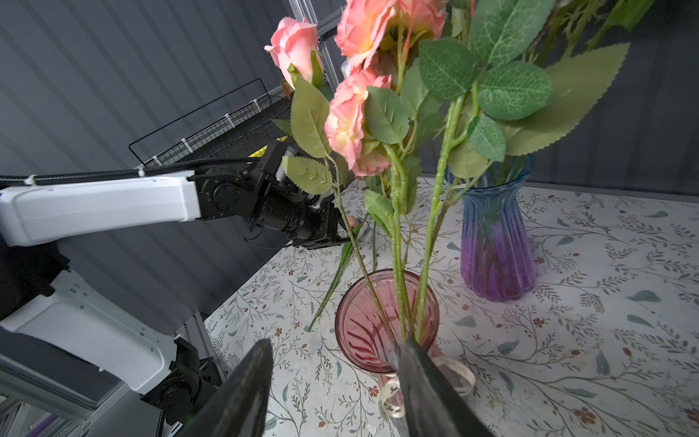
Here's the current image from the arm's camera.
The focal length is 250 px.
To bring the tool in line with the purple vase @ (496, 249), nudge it right.
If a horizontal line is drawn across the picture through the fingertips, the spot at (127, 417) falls below it.
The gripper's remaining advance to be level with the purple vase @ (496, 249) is 22 centimeters.
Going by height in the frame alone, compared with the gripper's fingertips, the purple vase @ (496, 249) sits higher.
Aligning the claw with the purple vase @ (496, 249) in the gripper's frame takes 23 centimeters right and 11 centimeters down.
